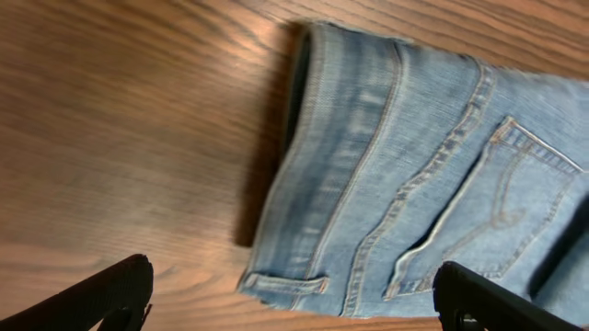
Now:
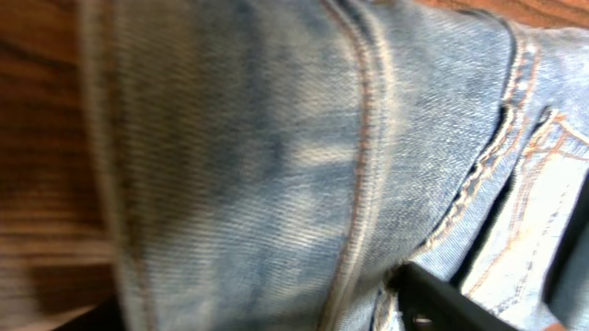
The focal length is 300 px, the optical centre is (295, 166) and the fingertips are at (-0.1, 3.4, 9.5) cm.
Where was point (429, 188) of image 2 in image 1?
[423, 137]
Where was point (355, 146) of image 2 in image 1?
[384, 100]
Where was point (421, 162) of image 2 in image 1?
[420, 122]
